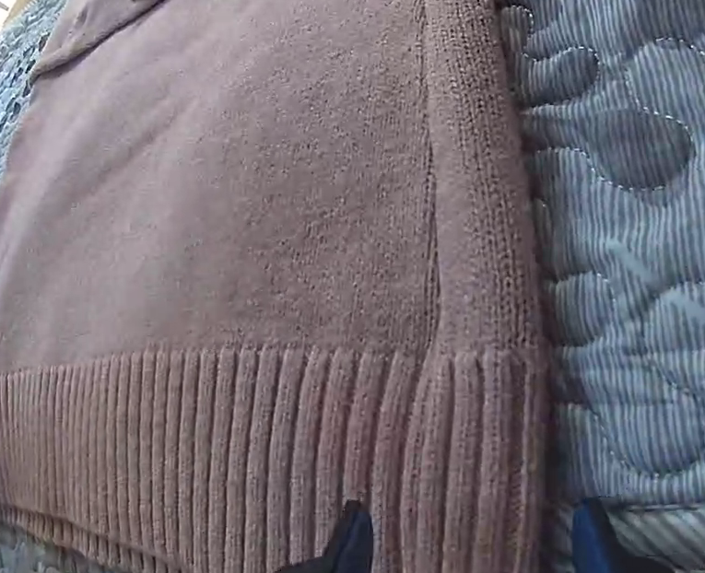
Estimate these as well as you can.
Operator: As seen in the photo, which lies farther from the camera: the spot at pixel column 364, row 340 or the spot at pixel column 0, row 471?
Robot: The spot at pixel column 0, row 471
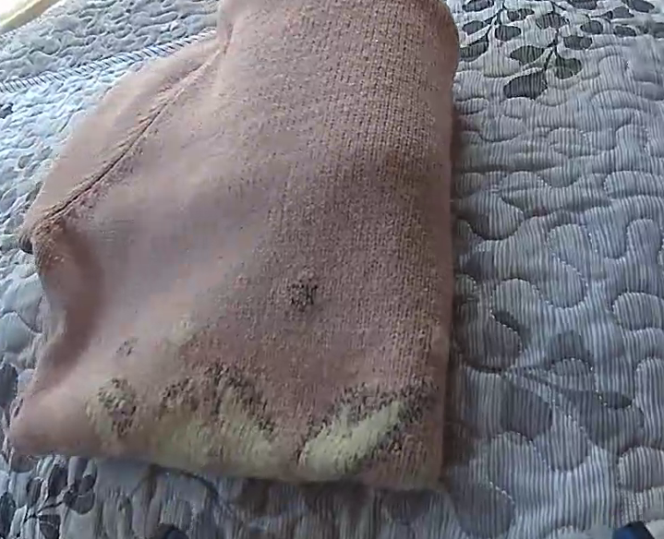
Operator: As seen in the photo, which lies farther from the camera: the spot at pixel column 64, row 371 or the spot at pixel column 531, row 86?
Robot: The spot at pixel column 531, row 86
